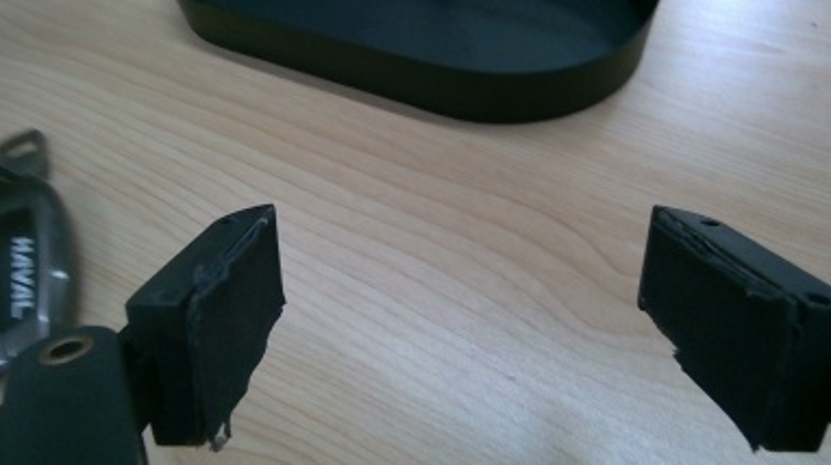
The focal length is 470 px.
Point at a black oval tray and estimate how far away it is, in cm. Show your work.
Position in the image: (488, 33)
Endpoints: (196, 32), (647, 32)
Apparent size = 647 - 196 = 451 px
Actual size ≈ 24.6 cm
Distance from the camera = focal length * actual size / apparent size = 470 * 24.6 / 451 = 25.6 cm
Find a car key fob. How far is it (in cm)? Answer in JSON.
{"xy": [14, 227], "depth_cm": 18.6}
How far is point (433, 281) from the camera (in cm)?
17.6
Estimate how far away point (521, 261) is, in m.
0.178
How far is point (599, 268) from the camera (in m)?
0.173
